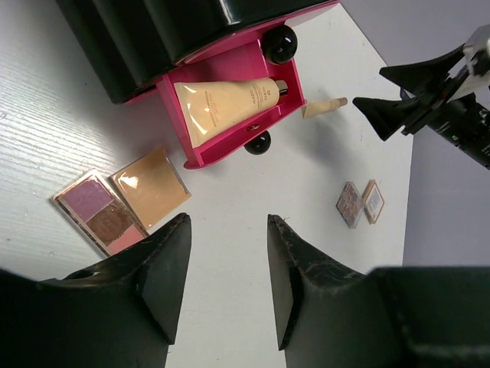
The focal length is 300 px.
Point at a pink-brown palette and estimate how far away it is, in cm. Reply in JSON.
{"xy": [89, 201], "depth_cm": 28.4}
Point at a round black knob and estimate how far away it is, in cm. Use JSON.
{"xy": [279, 41], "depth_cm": 23.7}
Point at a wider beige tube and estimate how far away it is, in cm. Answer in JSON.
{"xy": [215, 106], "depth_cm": 25.9}
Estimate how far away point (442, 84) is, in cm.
37.3
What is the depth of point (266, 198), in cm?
44.7
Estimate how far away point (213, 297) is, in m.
0.380
